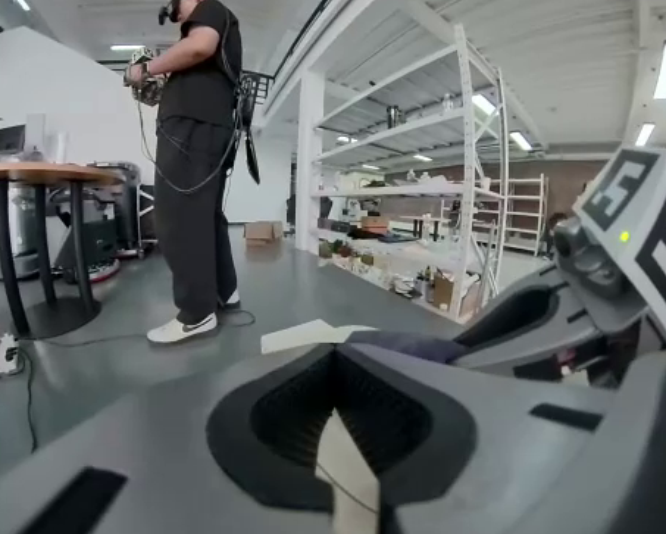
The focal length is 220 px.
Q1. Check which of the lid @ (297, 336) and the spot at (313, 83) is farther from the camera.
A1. The spot at (313, 83).

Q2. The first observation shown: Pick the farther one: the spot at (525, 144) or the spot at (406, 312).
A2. The spot at (525, 144).

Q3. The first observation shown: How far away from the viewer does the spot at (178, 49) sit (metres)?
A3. 0.49 metres.

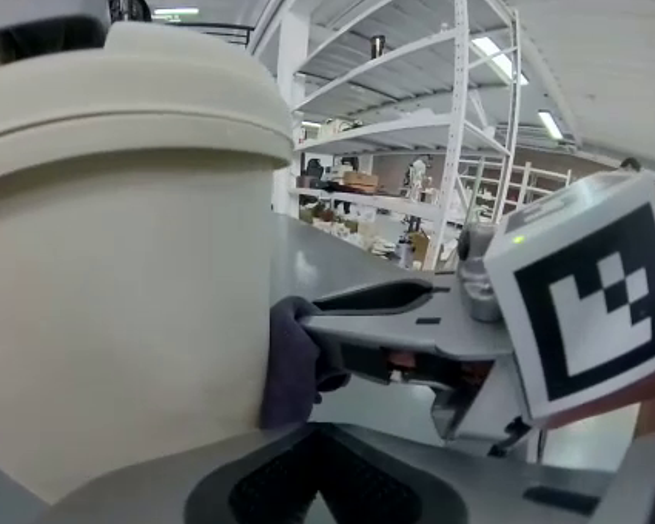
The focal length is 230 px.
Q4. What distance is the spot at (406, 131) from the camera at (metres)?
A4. 1.23 metres.

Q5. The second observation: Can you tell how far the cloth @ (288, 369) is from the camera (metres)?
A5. 0.13 metres.

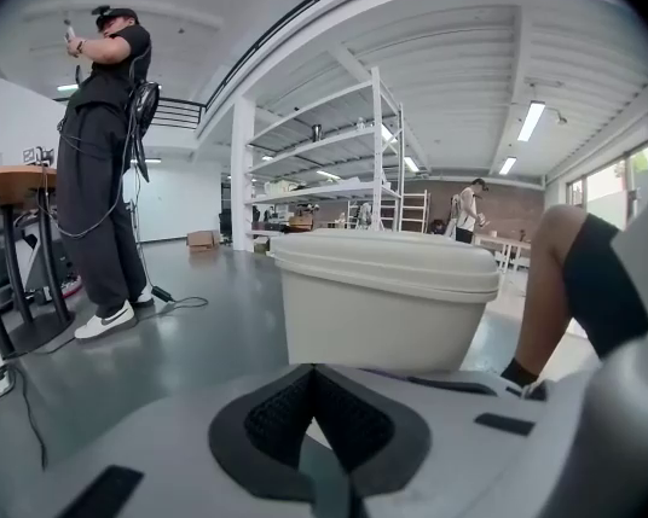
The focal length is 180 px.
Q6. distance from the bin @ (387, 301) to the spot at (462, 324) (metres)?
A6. 0.08 metres.

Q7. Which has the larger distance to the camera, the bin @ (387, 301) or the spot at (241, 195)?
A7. The spot at (241, 195).

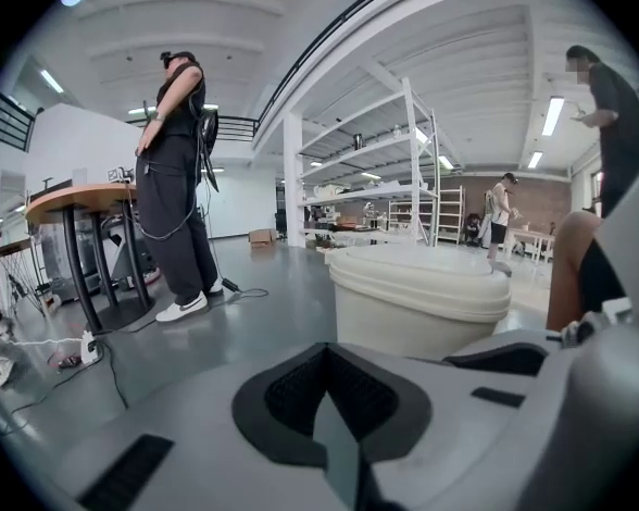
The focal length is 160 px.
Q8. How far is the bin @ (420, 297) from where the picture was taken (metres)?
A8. 0.17 metres.

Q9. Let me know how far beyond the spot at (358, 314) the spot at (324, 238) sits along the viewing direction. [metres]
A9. 2.62 metres.

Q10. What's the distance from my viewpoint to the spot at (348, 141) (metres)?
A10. 2.07 metres.

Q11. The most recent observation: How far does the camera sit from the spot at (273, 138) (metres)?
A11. 3.21 metres.

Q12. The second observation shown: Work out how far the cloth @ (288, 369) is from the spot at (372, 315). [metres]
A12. 0.06 metres.

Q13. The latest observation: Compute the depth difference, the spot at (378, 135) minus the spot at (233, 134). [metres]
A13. -1.92 metres.

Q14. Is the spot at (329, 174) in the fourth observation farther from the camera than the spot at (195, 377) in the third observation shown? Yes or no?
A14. Yes.

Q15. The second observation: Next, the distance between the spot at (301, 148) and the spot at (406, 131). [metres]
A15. 1.24 metres.

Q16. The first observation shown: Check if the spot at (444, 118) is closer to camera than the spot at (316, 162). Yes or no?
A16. Yes.

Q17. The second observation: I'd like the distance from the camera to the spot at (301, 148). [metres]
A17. 2.20 metres.

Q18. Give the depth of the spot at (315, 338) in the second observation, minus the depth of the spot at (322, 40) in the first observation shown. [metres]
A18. -1.62 metres.

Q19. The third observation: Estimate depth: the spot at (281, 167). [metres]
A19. 2.19 metres.

